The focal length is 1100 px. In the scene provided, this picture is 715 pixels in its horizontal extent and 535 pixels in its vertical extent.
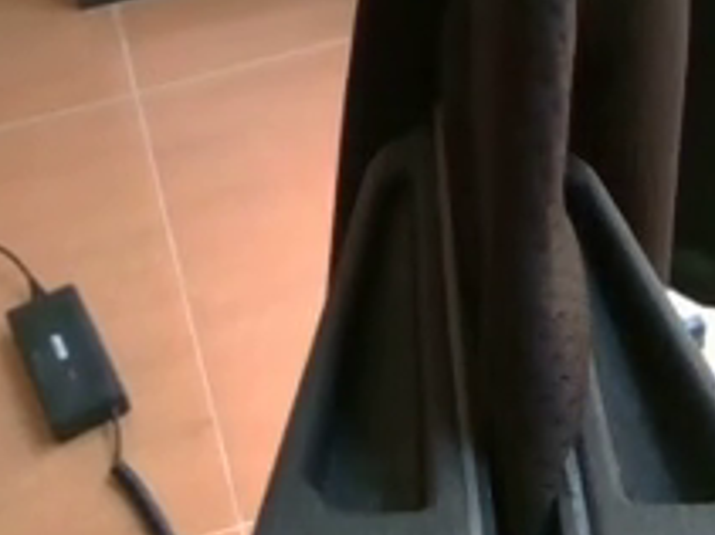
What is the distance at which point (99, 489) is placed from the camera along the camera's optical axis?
1.356 metres

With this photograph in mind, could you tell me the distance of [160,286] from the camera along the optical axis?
5.066 ft

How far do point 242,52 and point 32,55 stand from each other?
0.376 metres

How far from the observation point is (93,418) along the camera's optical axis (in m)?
1.392

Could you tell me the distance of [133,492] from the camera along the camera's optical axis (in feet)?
4.403

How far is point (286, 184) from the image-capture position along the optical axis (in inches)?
64.41

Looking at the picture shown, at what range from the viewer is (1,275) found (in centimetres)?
159.2

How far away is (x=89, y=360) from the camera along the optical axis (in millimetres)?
1428

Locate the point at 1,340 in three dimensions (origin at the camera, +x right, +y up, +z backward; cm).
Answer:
(-48.4, -9.9, -152.1)

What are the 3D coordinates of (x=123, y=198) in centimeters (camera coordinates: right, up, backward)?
(-34.9, 10.6, -166.0)

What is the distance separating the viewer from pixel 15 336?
1.490 metres

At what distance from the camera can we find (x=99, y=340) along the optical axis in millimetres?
1448

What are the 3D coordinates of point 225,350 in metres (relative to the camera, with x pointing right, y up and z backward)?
(-0.171, -0.108, -1.458)
